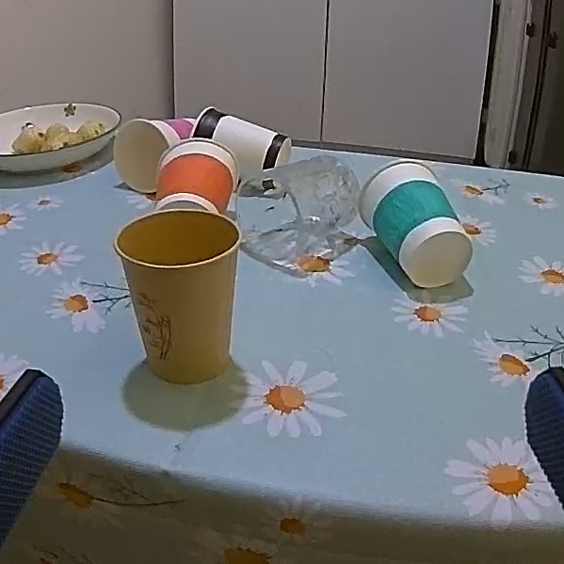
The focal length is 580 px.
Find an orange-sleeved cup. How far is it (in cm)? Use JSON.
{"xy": [200, 172], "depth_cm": 47.5}
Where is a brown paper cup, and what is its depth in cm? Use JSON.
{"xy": [200, 291], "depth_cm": 30.1}
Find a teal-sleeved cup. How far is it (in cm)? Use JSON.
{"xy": [403, 201], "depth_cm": 44.3}
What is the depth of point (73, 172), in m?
0.625
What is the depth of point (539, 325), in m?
0.392
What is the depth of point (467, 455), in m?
0.284
